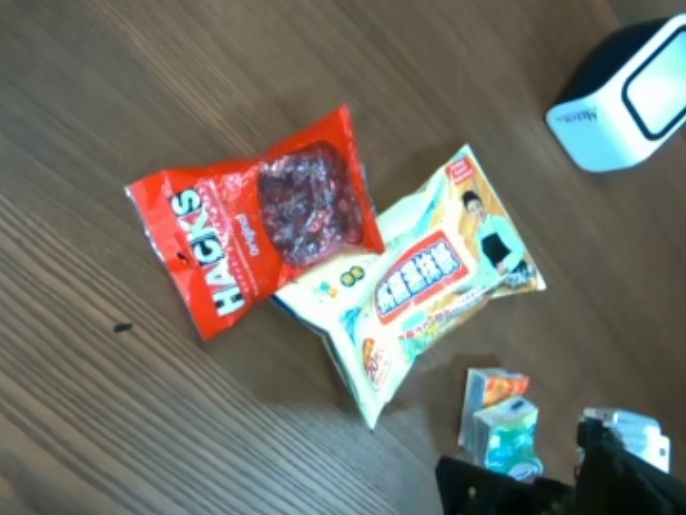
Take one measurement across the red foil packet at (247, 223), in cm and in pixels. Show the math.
Real span ≈ 15.4 cm
Edges: (165, 263), (362, 169)
Span in pixels = sqrt((362 - 165)^2 + (263 - 169)^2) = 218 px
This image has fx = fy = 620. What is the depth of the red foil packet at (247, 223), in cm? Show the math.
Depth = focal length * real span / span in pixels = 620 * 15.4 / 218 = 43.8 cm
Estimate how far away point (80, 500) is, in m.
0.409
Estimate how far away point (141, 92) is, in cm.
40.4
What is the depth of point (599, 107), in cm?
52.4
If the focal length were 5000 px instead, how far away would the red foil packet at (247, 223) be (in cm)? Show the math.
Depth = focal length * real span / span in pixels = 5000 * 15.4 / 218 = 353.2 cm
